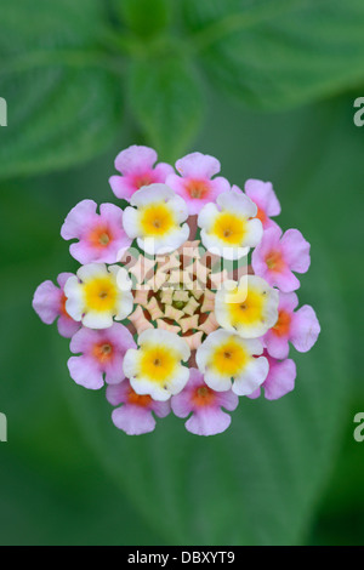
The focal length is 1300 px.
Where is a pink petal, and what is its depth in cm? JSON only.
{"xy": [296, 250], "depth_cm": 14.7}
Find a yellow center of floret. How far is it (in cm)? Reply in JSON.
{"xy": [158, 363], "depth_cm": 14.1}
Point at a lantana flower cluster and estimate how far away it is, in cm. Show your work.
Position in the image: (181, 294)
Edges: (154, 150), (205, 434)
Size in the image = sqrt((205 - 154)**2 + (434 - 150)**2) = 289 px
Physical size ~ 3.2 cm
Distance from the camera = focal length * physical size / size in the image = 1300 * 3.2 / 289 = 14.4 cm
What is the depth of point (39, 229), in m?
0.217
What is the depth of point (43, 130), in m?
0.170
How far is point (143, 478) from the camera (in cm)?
17.7
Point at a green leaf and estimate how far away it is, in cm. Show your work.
Position in the image: (237, 459)
Edges: (140, 509), (346, 374)
Size in the image = sqrt((346 - 140)**2 + (509 - 374)**2) = 246 px
Physical size ~ 3.4 cm
Distance from the camera = focal length * physical size / size in the image = 1300 * 3.4 / 246 = 18.0 cm
